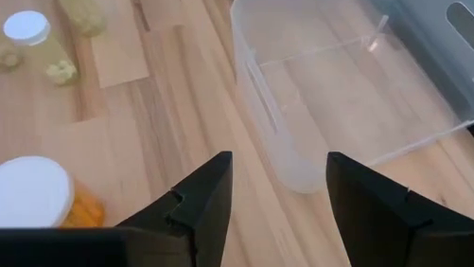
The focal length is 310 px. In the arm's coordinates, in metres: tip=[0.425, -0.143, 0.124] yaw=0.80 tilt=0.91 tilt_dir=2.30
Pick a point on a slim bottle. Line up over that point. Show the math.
Slim bottle: at (26, 25)
Going straight down, the gripper lands at: (255, 230)
Gap right in the picture ≈ -0.164 m
Gap up in the picture ≈ 0.117 m
Picture right, in the arm's axes = (cos(yaw), sin(yaw)) = (cos(0.80), sin(0.80)) = (0.697, 0.717)
Picture up, in the arm's axes = (-sin(yaw), cos(yaw)) = (-0.717, 0.697)
Move = gap right × picture right + gap up × picture up = -0.164 × (0.697, 0.717) + 0.117 × (-0.717, 0.697) = (-0.198, -0.036) m
Target = tip + move = (0.425, -0.143) + (-0.198, -0.036) = (0.227, -0.179) m
Length of the move = √((-0.198)² + (-0.036)²) = 0.201 m
Lined up already (within 0.02 m)? 0.201 ≥ 0.02, so no
